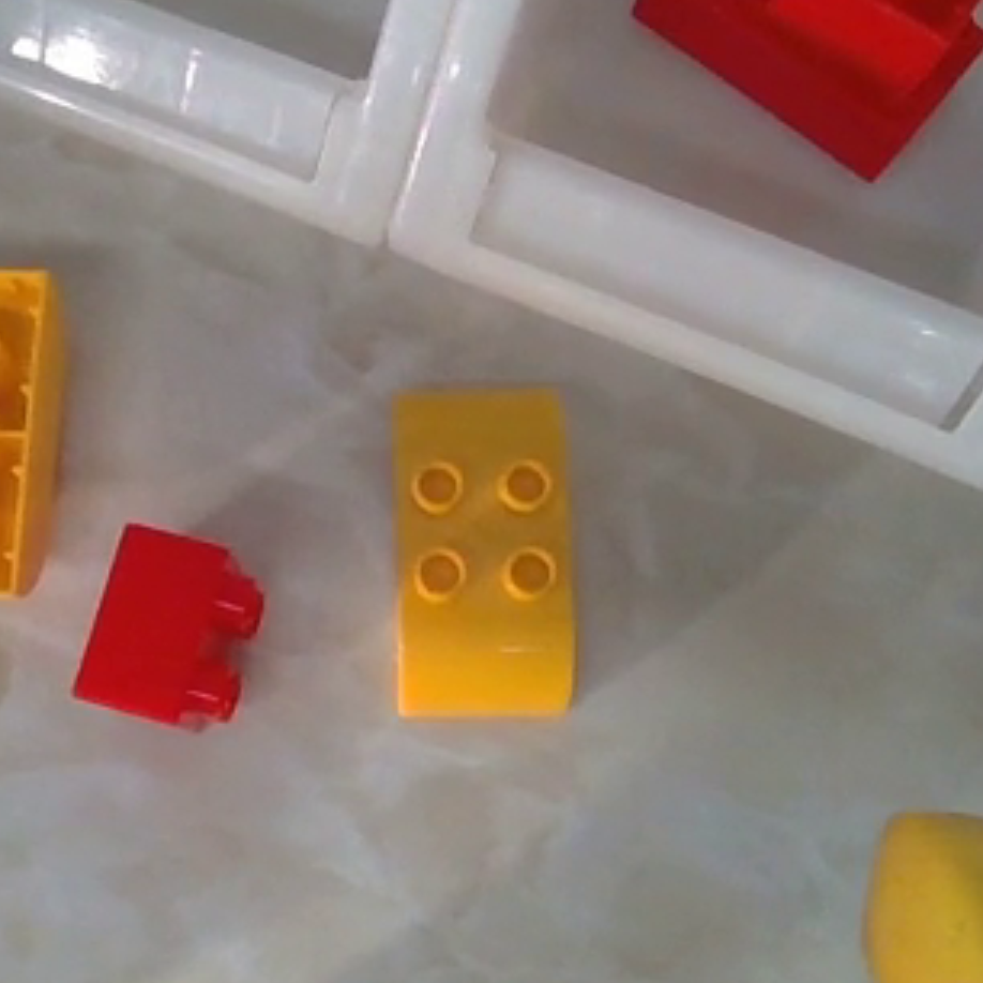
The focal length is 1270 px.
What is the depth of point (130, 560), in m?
0.221
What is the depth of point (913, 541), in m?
0.245
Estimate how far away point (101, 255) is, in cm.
27.2
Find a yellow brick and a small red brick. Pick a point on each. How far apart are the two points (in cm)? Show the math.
Yellow brick: pixel (483, 547), depth ≈ 22.9 cm
Small red brick: pixel (165, 624), depth ≈ 21.7 cm
Difference across the image ≈ 5.7 cm
Depth difference = 22.9 - 21.7 = 1.2 cm
Straight-line distance = √(difference across the image² + depth difference²) = √(5.7² + 1.2²) = 5.8 cm
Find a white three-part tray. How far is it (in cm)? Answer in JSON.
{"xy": [393, 165], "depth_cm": 22.9}
